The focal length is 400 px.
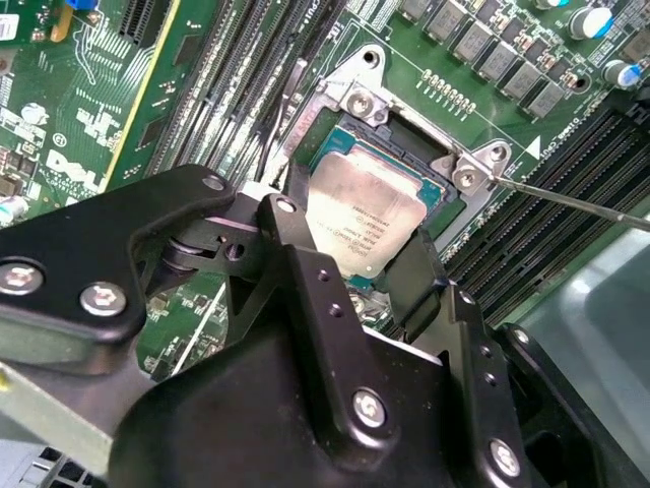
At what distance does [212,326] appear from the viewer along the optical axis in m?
0.20

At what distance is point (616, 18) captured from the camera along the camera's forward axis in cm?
12.2

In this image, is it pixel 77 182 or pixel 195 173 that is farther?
pixel 77 182

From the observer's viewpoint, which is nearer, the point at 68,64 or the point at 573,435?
the point at 573,435

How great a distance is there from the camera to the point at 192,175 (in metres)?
0.11

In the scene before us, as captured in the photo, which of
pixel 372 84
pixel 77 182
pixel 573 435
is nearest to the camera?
pixel 573 435

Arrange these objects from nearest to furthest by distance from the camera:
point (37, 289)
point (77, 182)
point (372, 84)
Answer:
point (37, 289), point (372, 84), point (77, 182)

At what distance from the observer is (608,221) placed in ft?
0.49

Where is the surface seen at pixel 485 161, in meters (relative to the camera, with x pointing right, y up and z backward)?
(0.059, 0.029, -0.145)

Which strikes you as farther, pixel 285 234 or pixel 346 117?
pixel 346 117

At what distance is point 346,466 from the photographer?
60 mm

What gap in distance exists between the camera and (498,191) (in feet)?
0.50

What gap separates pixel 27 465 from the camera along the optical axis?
21.0 cm

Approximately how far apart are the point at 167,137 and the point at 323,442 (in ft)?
0.40

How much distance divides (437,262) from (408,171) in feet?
0.11

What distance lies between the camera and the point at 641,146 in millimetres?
138

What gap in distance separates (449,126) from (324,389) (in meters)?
0.11

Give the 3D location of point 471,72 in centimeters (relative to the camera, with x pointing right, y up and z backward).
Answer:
(4.9, 5.6, -13.2)

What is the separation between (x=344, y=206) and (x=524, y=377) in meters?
0.08

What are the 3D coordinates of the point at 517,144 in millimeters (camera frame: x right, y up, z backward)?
(69, 34, -143)

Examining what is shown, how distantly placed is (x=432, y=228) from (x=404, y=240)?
0.01 m

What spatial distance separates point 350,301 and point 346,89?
8.2 centimetres

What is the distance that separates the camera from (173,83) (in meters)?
0.13
